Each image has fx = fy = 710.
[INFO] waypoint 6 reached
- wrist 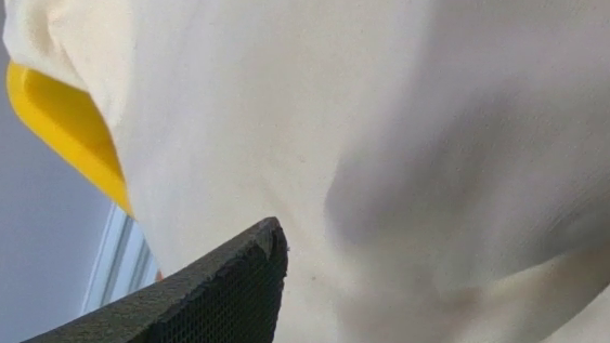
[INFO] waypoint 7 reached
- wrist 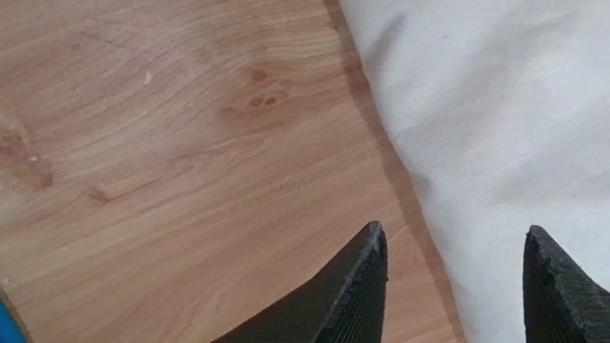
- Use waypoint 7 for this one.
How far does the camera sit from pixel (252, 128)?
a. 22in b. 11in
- b
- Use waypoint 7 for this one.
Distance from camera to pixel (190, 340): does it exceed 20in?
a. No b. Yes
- a
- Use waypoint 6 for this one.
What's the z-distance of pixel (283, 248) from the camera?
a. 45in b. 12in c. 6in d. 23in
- c
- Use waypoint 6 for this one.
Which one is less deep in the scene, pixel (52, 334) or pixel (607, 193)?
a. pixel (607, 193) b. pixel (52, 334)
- b
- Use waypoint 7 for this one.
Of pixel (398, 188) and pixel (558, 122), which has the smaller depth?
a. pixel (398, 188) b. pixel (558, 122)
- b
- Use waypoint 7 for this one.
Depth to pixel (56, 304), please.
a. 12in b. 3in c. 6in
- a
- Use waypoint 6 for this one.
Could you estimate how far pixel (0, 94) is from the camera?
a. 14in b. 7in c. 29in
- a
